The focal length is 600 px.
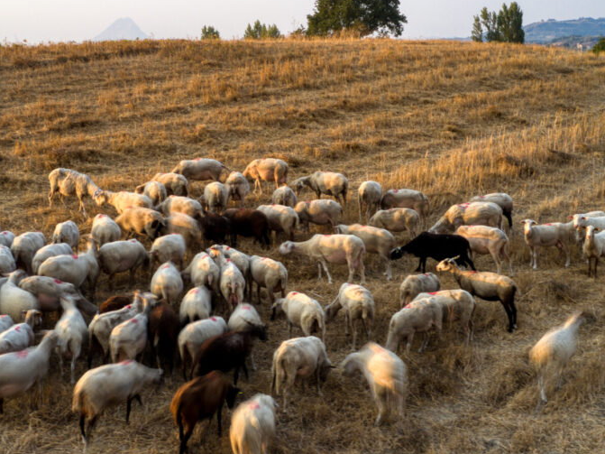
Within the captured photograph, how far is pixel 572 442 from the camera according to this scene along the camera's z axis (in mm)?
5932

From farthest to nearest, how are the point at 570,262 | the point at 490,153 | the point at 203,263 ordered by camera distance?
1. the point at 490,153
2. the point at 570,262
3. the point at 203,263

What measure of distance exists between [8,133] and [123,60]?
29.3 ft

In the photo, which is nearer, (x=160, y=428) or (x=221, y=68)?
(x=160, y=428)

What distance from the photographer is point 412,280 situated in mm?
8437

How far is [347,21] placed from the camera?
54.1 metres

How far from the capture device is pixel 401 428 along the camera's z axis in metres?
6.05

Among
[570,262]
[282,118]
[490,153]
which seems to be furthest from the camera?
[282,118]

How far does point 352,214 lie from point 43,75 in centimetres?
1549

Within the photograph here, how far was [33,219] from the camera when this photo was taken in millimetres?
11813

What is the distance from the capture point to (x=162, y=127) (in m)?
18.3

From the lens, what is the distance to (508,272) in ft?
32.7

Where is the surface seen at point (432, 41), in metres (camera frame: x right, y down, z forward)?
(7.95, -11.34, 37.47)

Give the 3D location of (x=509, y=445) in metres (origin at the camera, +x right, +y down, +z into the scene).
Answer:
(2.01, 2.12, 5.87)

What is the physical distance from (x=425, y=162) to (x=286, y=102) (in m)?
7.58

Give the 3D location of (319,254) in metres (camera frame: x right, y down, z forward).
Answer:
(0.27, 0.45, 9.71)

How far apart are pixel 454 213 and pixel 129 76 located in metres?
16.4

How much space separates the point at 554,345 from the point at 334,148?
10.8 m

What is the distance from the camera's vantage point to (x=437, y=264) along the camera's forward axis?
1023 centimetres

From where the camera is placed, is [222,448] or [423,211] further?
[423,211]

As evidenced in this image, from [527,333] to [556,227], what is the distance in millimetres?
3004

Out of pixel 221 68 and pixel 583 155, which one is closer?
pixel 583 155

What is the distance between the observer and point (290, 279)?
988 centimetres
